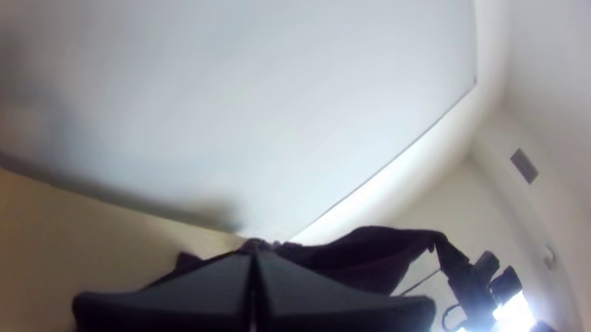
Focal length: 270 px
In this image, the depth of point 299,145 is roughly 33.2 inches.
The distance from point 184,32 to point 186,217 is 24.0 inches.
The estimated depth of point 213,88 from the camera is 21.8 inches.
The depth of point 186,217 is 32.5 inches.
As the crow flies, point 36,124 to point 213,88 is 16.4 inches.
